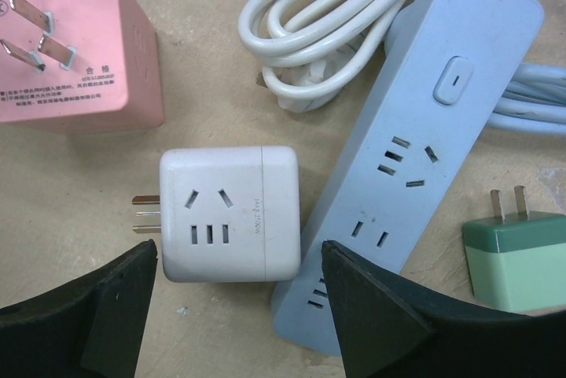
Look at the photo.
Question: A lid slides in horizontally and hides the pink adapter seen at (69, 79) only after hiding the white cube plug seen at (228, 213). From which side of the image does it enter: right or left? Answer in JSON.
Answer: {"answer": "right"}

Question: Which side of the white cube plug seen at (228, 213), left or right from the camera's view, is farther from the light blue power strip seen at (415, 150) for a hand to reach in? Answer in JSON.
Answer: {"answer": "left"}

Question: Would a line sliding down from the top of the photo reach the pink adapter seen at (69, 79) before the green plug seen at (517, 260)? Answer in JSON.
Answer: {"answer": "yes"}

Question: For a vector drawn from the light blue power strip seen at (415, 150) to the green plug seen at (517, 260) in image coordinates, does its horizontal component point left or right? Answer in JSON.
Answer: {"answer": "right"}

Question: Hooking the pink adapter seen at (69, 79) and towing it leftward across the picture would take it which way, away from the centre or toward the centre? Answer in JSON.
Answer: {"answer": "away from the centre"}

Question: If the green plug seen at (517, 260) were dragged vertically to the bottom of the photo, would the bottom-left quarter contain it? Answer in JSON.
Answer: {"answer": "no"}

